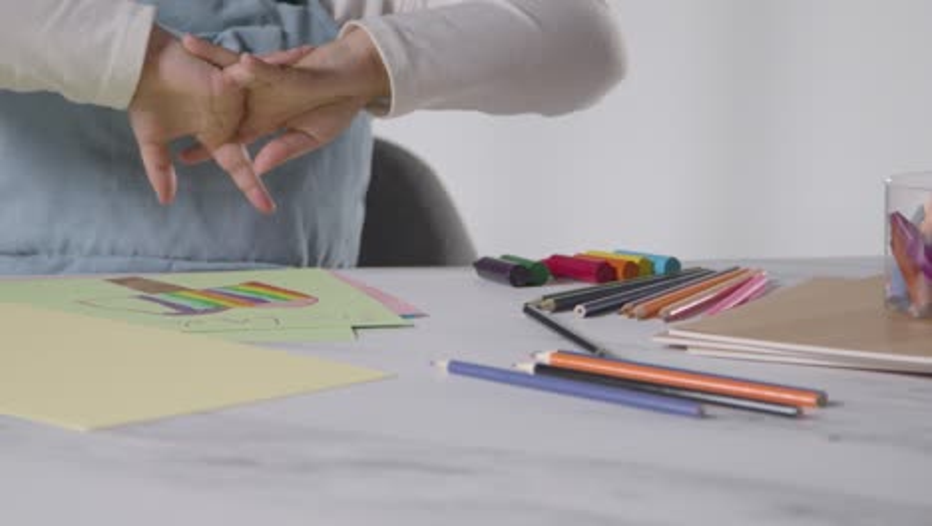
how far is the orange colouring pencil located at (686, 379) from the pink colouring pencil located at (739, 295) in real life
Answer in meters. They're about 0.31 meters apart.
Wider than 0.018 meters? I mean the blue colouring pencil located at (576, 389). No
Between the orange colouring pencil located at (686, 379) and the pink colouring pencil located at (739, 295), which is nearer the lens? Should be the orange colouring pencil.
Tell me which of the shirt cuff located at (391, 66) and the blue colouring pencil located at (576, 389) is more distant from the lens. The farther one is the shirt cuff.
